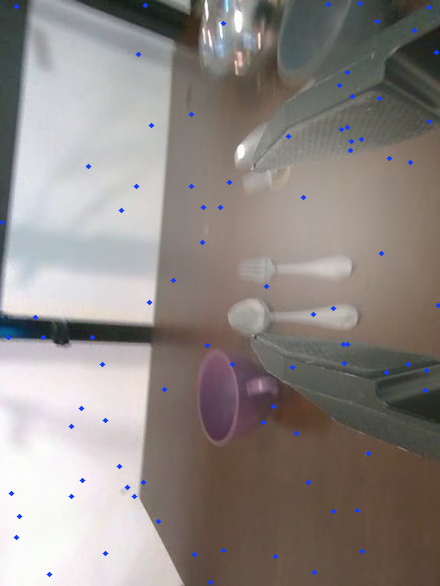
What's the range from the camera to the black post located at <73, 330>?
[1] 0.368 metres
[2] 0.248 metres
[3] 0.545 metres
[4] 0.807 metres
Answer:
[4]
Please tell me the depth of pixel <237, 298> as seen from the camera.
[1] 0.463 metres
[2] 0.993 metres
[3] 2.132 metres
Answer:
[1]
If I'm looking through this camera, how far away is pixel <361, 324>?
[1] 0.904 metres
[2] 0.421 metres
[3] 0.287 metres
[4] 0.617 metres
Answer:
[3]
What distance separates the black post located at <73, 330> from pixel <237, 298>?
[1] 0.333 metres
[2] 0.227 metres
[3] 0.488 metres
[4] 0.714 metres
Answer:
[3]
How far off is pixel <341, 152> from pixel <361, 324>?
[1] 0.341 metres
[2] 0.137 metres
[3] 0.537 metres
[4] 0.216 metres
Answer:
[4]
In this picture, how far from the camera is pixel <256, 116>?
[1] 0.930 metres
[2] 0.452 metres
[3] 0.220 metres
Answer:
[2]
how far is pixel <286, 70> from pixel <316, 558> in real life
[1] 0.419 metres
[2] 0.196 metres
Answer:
[1]
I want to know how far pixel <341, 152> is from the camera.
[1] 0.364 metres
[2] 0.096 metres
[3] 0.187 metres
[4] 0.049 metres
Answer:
[2]
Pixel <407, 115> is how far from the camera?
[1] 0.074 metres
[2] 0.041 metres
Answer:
[1]
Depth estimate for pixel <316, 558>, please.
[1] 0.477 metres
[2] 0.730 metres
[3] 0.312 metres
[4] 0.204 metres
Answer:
[3]
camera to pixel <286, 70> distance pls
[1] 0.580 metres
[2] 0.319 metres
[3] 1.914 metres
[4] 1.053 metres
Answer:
[2]
